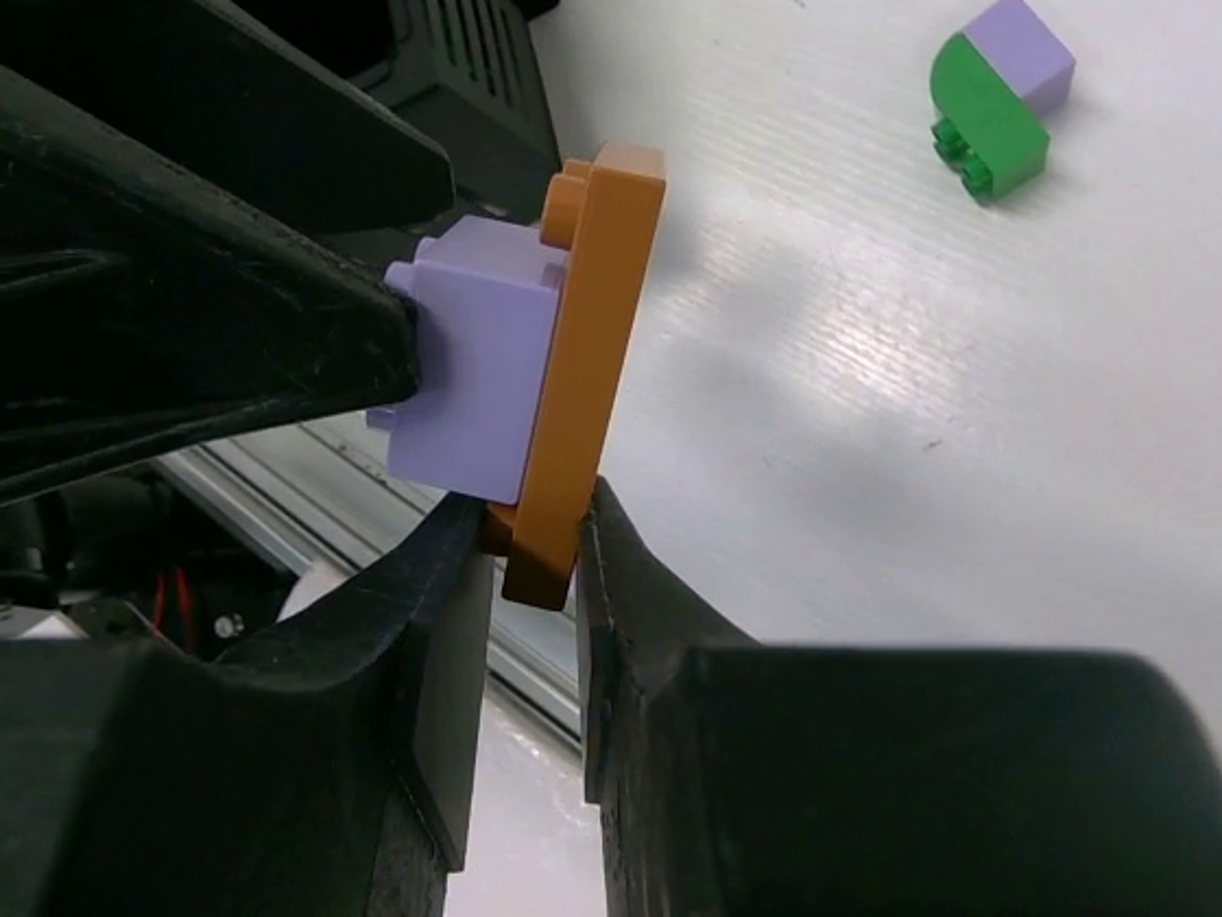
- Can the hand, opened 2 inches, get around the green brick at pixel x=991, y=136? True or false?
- true
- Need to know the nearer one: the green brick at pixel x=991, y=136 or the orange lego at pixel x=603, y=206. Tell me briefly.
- Should be the orange lego.
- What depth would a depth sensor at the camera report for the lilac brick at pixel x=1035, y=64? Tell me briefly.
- It's roughly 10.4 inches from the lens.
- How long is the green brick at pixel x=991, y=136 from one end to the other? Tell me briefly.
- 1.8 inches, roughly.
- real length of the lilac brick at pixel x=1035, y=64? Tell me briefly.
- Maybe 1.5 inches.
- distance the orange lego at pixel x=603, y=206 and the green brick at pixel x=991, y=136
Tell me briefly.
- About 8.6 inches.
